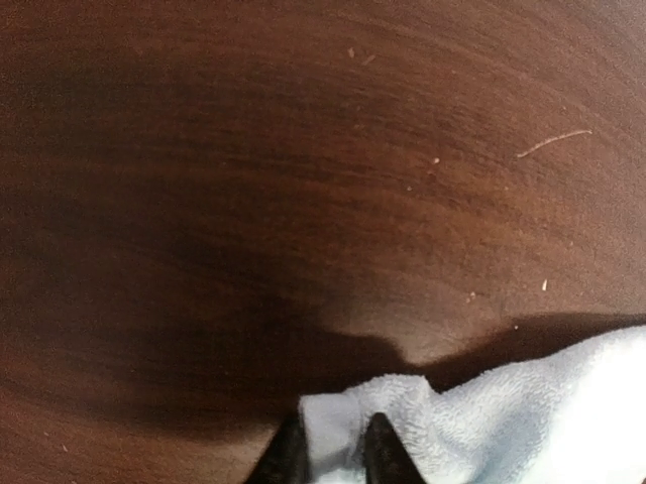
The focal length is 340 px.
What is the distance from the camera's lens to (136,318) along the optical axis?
0.093 m

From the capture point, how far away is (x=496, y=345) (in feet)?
0.393

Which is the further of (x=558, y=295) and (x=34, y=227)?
(x=558, y=295)

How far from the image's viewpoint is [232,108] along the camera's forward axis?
0.300 ft

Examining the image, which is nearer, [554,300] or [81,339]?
[81,339]

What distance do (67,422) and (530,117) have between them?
0.215 meters

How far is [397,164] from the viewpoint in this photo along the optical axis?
0.103 meters

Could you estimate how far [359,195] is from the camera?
10.2 centimetres

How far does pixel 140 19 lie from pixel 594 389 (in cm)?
23.0

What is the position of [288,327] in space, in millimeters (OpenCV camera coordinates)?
(-13, 23, 102)

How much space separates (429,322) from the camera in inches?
4.41

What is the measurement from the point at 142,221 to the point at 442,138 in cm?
9.9

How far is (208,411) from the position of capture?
0.100m

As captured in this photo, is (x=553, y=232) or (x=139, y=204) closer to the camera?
(x=139, y=204)

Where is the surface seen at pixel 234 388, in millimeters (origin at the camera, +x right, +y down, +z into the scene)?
(-31, 44, 101)

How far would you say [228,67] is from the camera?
89 millimetres

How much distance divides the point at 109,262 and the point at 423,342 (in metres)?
0.107

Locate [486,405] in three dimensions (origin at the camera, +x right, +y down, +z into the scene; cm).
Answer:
(5.5, 5.5, 10.4)

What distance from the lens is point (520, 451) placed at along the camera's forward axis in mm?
99

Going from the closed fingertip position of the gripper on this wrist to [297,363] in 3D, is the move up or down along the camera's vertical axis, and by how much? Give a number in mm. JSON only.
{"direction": "up", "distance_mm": 17}

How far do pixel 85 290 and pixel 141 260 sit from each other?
2.4 cm

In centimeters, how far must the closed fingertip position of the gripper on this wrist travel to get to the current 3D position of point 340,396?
1.0

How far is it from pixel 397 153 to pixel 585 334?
0.429ft

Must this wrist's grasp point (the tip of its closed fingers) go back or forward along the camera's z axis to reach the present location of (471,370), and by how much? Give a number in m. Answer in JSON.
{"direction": "forward", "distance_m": 0.026}

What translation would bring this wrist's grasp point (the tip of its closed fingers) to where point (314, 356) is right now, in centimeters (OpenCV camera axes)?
(-0.7, -2.0, 1.2)
